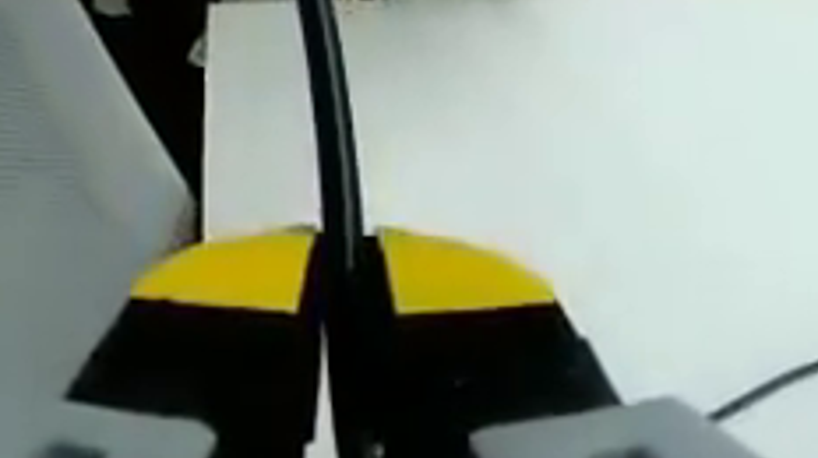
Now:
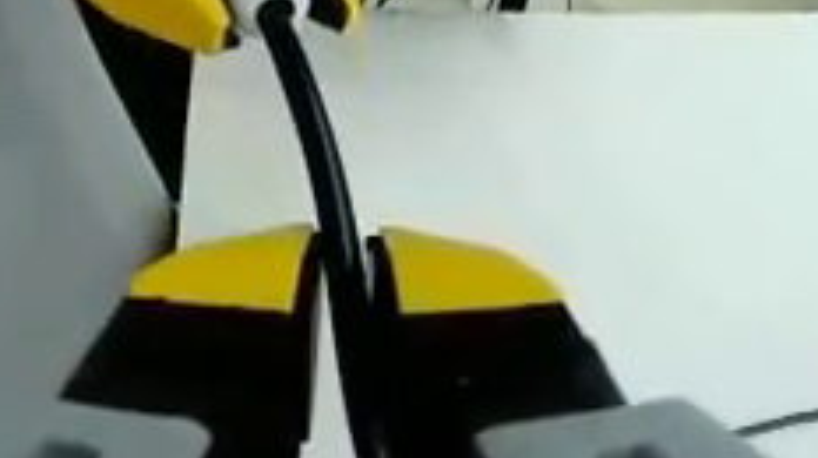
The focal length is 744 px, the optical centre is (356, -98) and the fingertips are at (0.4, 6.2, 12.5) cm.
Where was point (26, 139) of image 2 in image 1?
[34, 134]
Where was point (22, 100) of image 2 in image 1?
[29, 94]
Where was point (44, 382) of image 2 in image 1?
[50, 382]
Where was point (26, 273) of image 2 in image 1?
[38, 266]
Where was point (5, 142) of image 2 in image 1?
[12, 137]
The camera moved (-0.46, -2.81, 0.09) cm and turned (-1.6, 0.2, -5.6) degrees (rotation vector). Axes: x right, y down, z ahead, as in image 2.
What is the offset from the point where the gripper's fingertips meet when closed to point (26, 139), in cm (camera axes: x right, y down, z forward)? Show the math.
Match in image 1: (34, 134)
Lens distortion: too large to triangulate
Depth ≈ 31.4 cm
Right of the camera ≈ -15.6 cm
Down from the camera ≈ 11.2 cm
From the fingertips = (right, down, depth) − fingertips = (-15.6, 11.2, 31.4) − (0.4, 6.2, 12.5) = (-16.0, 5.0, 18.9) cm
Is that point where the fingertips would close? no
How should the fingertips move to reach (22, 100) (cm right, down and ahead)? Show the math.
Match in image 1: (29, 94)
Lens distortion: too large to triangulate
Depth ≈ 32.1 cm
Right of the camera ≈ -15.9 cm
Down from the camera ≈ 9.5 cm
From the fingertips = (right, down, depth) − fingertips = (-15.9, 9.5, 32.1) − (0.4, 6.2, 12.5) = (-16.3, 3.3, 19.6) cm
Is that point where the fingertips would close? no
